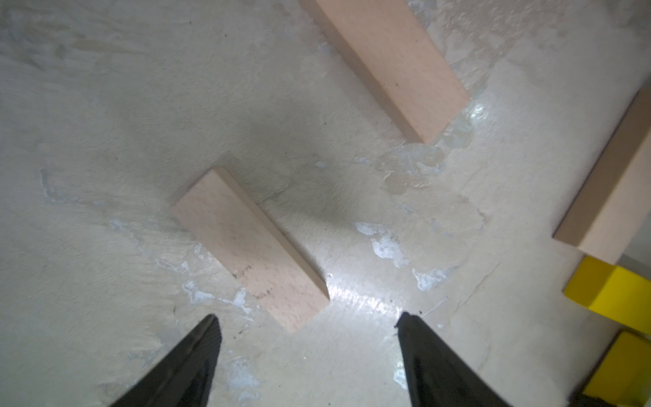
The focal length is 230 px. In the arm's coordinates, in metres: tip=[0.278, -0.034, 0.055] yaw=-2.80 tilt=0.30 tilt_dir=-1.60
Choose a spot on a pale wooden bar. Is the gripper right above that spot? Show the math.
Pale wooden bar: at (247, 246)
Going straight down, the gripper lands at: (312, 288)
Offset right in the image: about -0.033 m
Offset up in the image: about 0.023 m
Image right, in the arm's axes = (cos(yaw), sin(yaw)) = (cos(-2.80), sin(-2.80)) = (-0.942, -0.335)
Image up, in the arm's axes = (-sin(yaw), cos(yaw)) = (0.335, -0.942)
Move = offset right * image right + offset up * image up = -0.033 * (-0.942, -0.335) + 0.023 * (0.335, -0.942) = (0.039, -0.011) m
Target = tip + move = (0.278, -0.034) + (0.039, -0.011) = (0.317, -0.045) m
Distance to move = sqrt(0.039^2 + (-0.011)^2) = 0.041 m
Lined up (within 0.02 m)? 0.041 >= 0.02, so no
